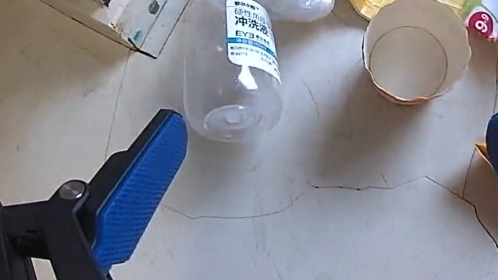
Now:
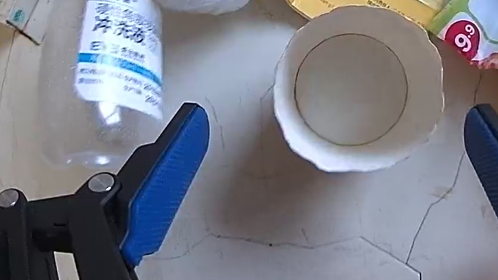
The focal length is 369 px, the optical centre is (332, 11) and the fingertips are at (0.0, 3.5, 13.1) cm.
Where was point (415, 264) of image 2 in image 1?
[469, 198]
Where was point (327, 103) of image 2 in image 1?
[392, 76]
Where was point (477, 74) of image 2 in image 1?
[495, 50]
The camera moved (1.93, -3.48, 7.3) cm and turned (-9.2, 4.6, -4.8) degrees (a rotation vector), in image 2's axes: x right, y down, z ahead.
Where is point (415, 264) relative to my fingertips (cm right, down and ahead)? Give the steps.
Match in image 1: (469, 198)
Lens distortion: too large to triangulate
Depth by eye ≈ 14.5 cm
Right of the camera ≈ 4.0 cm
Down from the camera ≈ 12.2 cm
From the fingertips = (right, down, depth) − fingertips = (4.0, 12.2, 14.5) − (0.0, 3.5, 13.1) = (4.0, 8.7, 1.4) cm
Between the fingers? no
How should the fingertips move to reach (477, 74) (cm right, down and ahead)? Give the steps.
Match in image 1: (495, 50)
Lens distortion: noticeable, but triangulation still works here
Without the rotation = (495, 50) rotated by (9.2, -4.6, 4.8) degrees = (459, 2)
Disparity in y = 2 − 74 = -72 px
Pixels from centre = 2 − 11 = -9 px
Depth = (focal length × move down − pixels from centre × move ahead) ÷ disparity = (369 × (-3.48) − (-9) × 7.3) ÷ (-72) = (-1284.12 − (-65.7)) ÷ (-72) = -1218.42 ÷ (-72) = 16.9 cm
Right of the camera ≈ 7.1 cm
Down from the camera ≈ 3.0 cm
From the fingertips = (right, down, depth) − fingertips = (7.1, 3.0, 16.9) − (0.0, 3.5, 13.1) = (7.1, -0.5, 3.8) cm
Between the fingers? no
